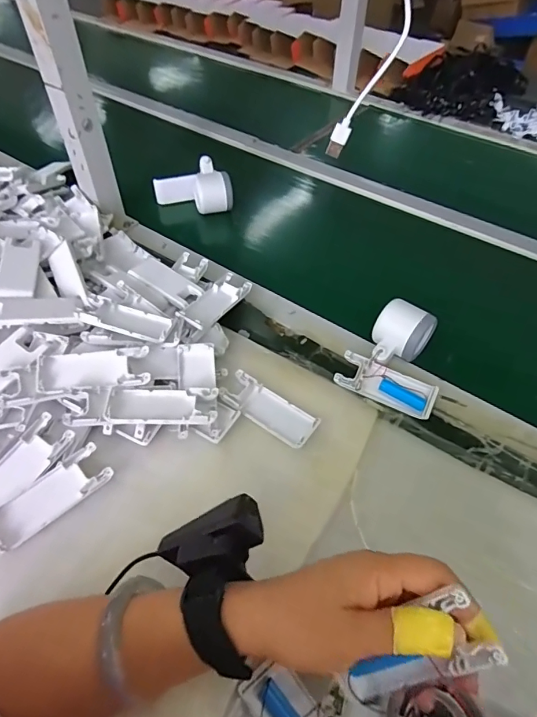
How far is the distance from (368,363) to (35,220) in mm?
476

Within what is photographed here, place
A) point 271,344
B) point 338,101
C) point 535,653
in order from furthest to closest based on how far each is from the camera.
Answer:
1. point 338,101
2. point 271,344
3. point 535,653

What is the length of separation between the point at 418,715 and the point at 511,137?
0.997m

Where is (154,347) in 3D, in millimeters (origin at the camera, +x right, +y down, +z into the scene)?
(-123, -12, 481)

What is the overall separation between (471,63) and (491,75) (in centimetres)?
5.5

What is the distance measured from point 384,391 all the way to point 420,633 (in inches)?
10.62

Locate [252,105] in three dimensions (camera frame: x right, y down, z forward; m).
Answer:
(-0.055, -0.880, 1.543)

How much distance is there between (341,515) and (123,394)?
0.779 ft

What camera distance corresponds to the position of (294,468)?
0.426 m

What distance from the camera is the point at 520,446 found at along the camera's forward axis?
451 millimetres

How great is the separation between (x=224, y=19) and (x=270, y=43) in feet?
0.711

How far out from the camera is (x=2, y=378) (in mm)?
426

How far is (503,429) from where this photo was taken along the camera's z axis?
463 mm

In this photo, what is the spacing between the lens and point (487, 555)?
379 mm

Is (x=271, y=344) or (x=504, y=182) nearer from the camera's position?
(x=271, y=344)

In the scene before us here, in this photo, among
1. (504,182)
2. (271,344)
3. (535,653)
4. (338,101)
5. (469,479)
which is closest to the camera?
(535,653)

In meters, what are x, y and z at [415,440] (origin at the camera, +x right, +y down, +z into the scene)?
(0.149, 0.083, 0.449)

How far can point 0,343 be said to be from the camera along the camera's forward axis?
1.497ft

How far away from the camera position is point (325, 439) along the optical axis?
44.3 cm

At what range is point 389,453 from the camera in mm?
437

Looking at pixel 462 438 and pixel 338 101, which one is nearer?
pixel 462 438

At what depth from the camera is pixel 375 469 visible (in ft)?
1.401

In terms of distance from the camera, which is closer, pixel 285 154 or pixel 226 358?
pixel 226 358
